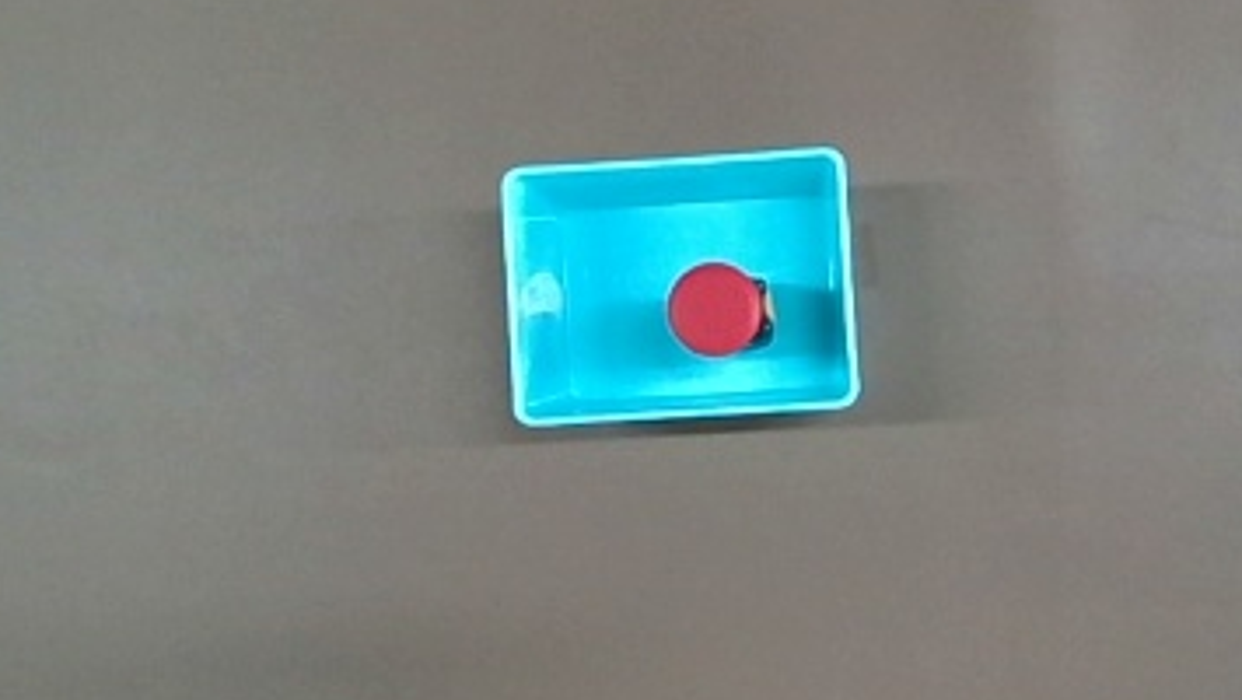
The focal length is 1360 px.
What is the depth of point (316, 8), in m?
0.640
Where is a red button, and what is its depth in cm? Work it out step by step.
Pixel: (718, 306)
Edge pixels: (669, 309), (767, 309)
Apparent size = 767 - 669 = 98 px
Actual size ≈ 4.0 cm
Depth = focal length × actual size / apparent size = 1360 × 4.0 / 98 = 55.5 cm
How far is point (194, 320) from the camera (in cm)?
63.8
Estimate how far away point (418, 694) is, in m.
0.630
